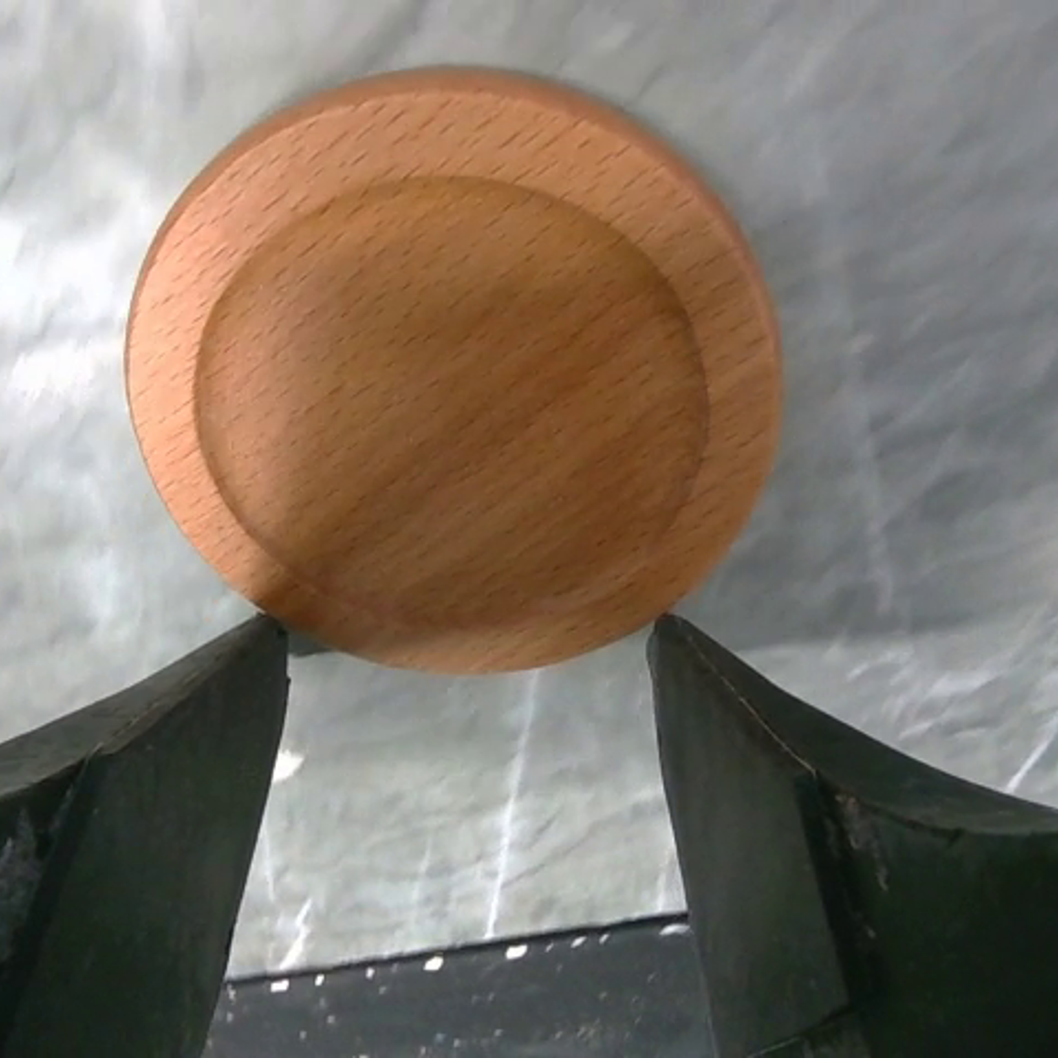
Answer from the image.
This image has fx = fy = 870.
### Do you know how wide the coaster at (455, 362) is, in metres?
About 0.086 metres across.

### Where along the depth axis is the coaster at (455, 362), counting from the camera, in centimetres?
I'd estimate 11.4 centimetres.

